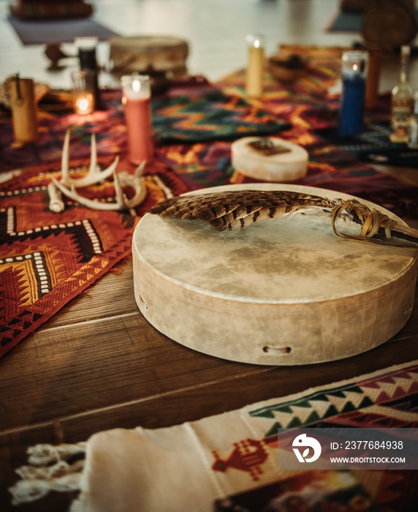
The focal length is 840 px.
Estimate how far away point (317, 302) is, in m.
1.183
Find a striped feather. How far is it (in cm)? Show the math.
Pixel: (240, 206)
Opposite edges: (150, 211), (340, 202)
Span in pixels = sqrt((340 - 150)**2 + (211 - 202)**2) = 190 px
True span ~ 29.8 cm
Distance from the camera = focal length * true span / span in pixels = 840 * 29.8 / 190 = 131.7 cm
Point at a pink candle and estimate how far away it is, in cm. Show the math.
Pixel: (138, 117)
Opposite edges: (135, 74), (141, 162)
Span in pixels = sqrt((141 - 135)**2 + (162 - 74)**2) = 88 px
True span ~ 19.0 cm
Distance from the camera = focal length * true span / span in pixels = 840 * 19.0 / 88 = 181.4 cm
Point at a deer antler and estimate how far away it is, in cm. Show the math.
Pixel: (119, 192)
Opposite edges: (64, 194), (145, 188)
Span in pixels = sqrt((145 - 64)**2 + (194 - 188)**2) = 81 px
True span ~ 15.8 cm
Distance from the camera = focal length * true span / span in pixels = 840 * 15.8 / 81 = 163.9 cm
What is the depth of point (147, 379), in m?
1.228
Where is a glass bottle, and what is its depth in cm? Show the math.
Pixel: (401, 101)
Opposite edges: (398, 142), (405, 45)
Span in pixels = sqrt((405 - 398)**2 + (142 - 45)**2) = 97 px
True span ~ 22.9 cm
Distance from the camera = focal length * true span / span in pixels = 840 * 22.9 / 97 = 198.3 cm
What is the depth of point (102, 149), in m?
1.955
